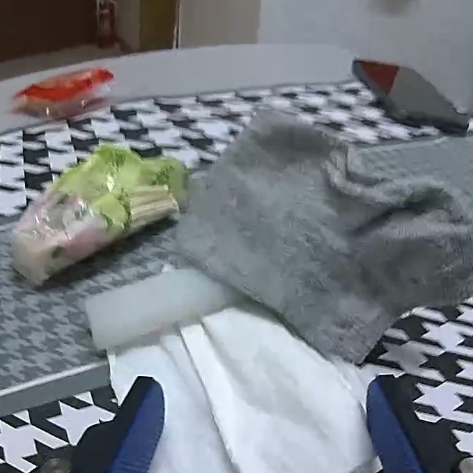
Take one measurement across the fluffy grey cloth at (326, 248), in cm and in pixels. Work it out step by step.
Physical span ~ 6.2 cm
Endpoints: (288, 327), (363, 172)
Apparent span = sqrt((363 - 288)**2 + (327 - 172)**2) = 172 px
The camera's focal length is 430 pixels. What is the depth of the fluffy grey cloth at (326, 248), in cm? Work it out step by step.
Depth = focal length * physical span / apparent span = 430 * 6.2 / 172 = 15.5 cm
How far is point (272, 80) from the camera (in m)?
0.387
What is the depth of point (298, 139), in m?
0.166
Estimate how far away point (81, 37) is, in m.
3.046
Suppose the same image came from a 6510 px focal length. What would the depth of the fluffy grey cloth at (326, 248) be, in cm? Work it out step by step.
Depth = focal length * physical span / apparent span = 6510 * 6.2 / 172 = 234.7 cm
